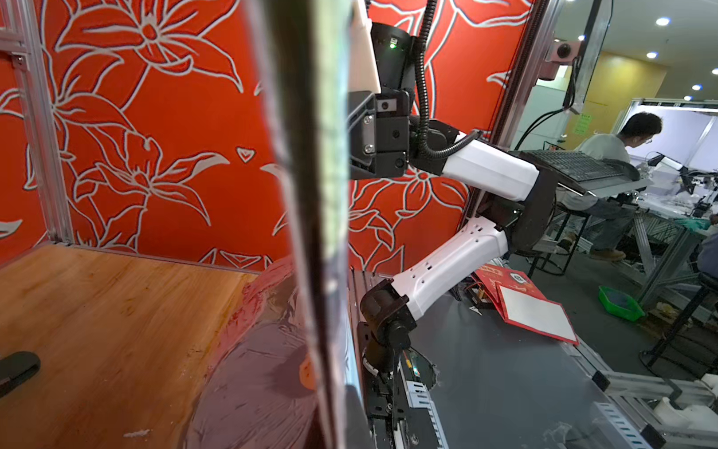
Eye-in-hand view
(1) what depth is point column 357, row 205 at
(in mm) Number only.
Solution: 754
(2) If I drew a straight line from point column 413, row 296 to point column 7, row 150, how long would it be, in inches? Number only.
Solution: 33.5
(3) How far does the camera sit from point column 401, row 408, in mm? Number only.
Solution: 470
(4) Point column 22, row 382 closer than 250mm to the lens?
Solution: no
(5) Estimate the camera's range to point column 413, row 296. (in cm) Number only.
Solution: 48.8
